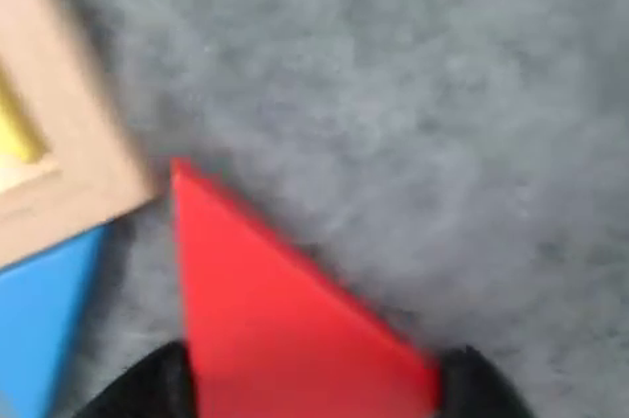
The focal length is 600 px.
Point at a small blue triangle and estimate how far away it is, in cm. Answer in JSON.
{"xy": [8, 323], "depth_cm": 11.0}
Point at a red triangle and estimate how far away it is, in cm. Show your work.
Position in the image: (309, 389)
Opposite edges: (195, 372), (413, 351)
Apparent size = sqrt((413 - 195)**2 + (372 - 351)**2) = 219 px
Actual size ~ 4.2 cm
Depth = focal length * actual size / apparent size = 600 * 4.2 / 219 = 11.5 cm
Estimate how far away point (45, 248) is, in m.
0.105
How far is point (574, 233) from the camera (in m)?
0.108
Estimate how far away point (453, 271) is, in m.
0.110
